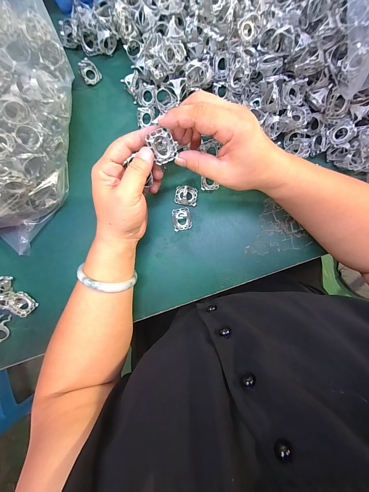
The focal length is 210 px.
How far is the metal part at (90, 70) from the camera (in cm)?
30.5
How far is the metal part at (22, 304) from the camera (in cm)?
29.1
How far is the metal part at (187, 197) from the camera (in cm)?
29.0
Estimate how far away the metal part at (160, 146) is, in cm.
21.1
